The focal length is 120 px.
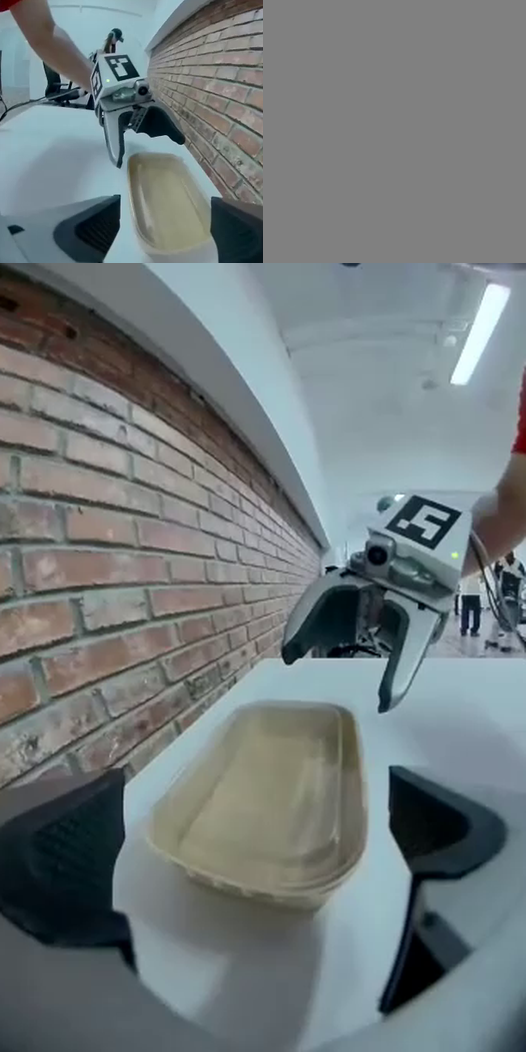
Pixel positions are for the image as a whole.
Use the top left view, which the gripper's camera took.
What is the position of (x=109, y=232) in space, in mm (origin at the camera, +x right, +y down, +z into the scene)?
(-18, 67, 69)

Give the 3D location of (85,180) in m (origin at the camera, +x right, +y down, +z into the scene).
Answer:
(-0.094, 0.094, 0.235)

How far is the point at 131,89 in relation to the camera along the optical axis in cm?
21.7

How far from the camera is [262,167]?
0.177 m

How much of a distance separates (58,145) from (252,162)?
0.506 meters

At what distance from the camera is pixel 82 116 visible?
48.4 cm

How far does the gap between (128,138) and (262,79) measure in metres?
0.437

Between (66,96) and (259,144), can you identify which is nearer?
(259,144)

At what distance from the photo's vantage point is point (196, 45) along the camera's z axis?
569 millimetres

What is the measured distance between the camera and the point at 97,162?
0.283 metres

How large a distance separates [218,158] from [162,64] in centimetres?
125.2

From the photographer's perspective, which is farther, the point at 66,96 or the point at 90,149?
the point at 66,96

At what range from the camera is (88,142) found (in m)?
0.346

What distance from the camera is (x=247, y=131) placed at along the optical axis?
9.41 inches

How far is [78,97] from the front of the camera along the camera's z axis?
7.512 feet

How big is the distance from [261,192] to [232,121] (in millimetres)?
222

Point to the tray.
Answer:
[167, 209]

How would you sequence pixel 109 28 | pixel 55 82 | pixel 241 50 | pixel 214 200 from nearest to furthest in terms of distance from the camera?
pixel 214 200 → pixel 241 50 → pixel 55 82 → pixel 109 28
